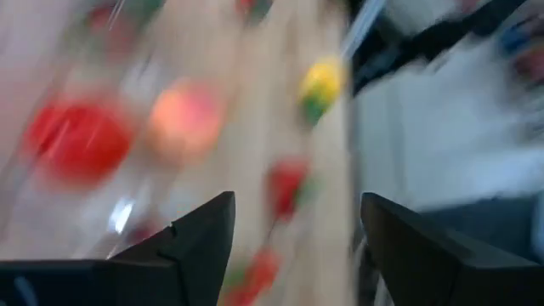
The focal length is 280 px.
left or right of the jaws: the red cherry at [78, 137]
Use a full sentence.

The red cherry at [78, 137] lies to the gripper's left.

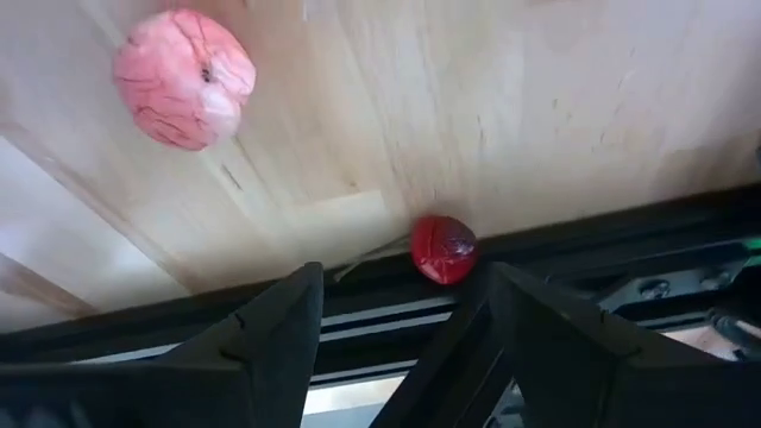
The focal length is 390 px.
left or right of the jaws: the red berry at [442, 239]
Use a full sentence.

The red berry at [442, 239] lies to the gripper's right.

